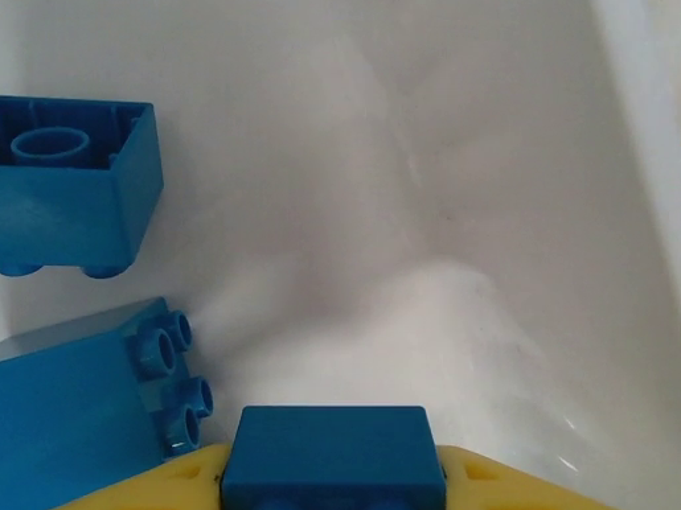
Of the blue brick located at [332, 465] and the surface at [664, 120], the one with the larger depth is the surface at [664, 120].
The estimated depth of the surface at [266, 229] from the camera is twelve centimetres.
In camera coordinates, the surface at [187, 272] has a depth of twelve centimetres.
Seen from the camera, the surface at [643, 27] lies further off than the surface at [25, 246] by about four centimetres.
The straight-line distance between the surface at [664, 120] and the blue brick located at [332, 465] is twelve centimetres.
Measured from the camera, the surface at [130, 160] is nine centimetres away.
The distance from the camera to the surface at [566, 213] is thirteen centimetres.
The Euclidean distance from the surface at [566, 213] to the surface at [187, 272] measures nine centimetres.
